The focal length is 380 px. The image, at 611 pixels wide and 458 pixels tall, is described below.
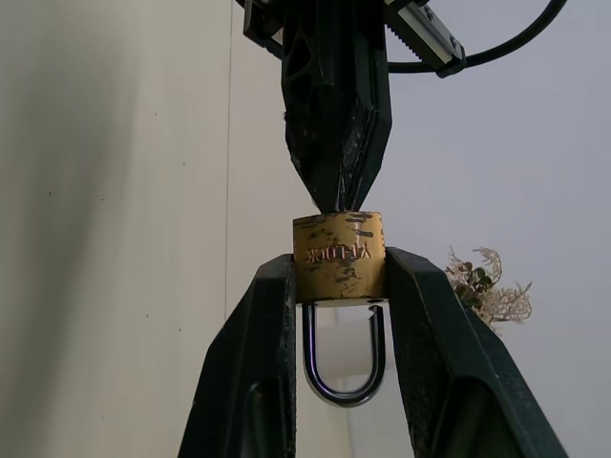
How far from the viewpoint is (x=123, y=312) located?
0.19 metres

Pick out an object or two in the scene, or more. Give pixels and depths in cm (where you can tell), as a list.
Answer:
- thin silver shackle (343, 371)
- brass padlock (339, 253): 9.3 cm

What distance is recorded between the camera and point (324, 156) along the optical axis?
0.352 feet

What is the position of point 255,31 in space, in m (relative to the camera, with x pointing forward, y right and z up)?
(0.134, -0.016, 0.071)

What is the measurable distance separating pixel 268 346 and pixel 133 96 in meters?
0.23

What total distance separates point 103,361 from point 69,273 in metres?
0.04

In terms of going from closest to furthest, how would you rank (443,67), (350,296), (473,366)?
1. (473,366)
2. (350,296)
3. (443,67)

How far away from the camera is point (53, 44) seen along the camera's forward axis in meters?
0.18

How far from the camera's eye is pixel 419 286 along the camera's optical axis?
7.4cm

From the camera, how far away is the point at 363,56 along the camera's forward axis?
0.10 m

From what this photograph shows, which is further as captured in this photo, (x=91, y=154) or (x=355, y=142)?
(x=91, y=154)

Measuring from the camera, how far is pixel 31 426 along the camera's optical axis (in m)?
0.14

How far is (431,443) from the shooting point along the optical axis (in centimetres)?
6.6

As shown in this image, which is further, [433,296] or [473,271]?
[473,271]

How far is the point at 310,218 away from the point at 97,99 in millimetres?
173

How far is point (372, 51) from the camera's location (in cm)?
10.8

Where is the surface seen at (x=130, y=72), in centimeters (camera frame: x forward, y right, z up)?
(24.0, -11.0, 10.0)

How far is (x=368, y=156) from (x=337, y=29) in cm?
3.6
